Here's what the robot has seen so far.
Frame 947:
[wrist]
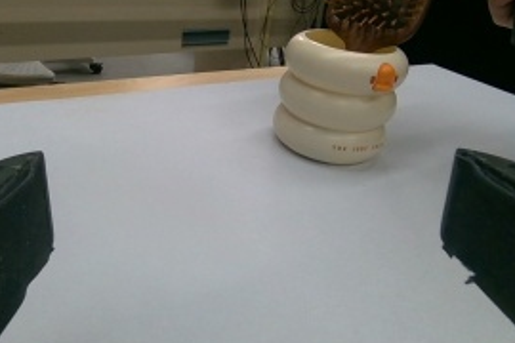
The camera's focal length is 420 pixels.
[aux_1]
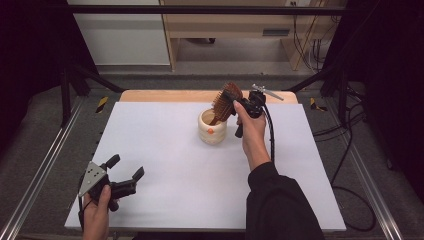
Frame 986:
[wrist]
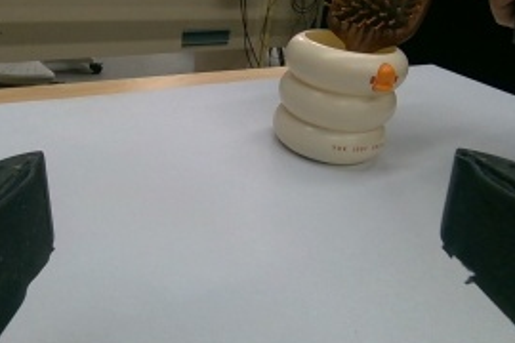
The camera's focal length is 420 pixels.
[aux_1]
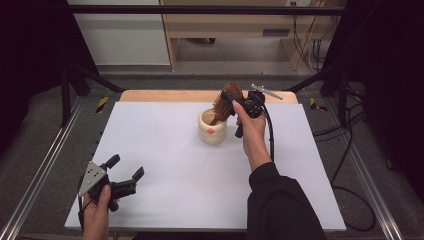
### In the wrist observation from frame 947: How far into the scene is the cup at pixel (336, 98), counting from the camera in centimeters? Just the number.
33.3

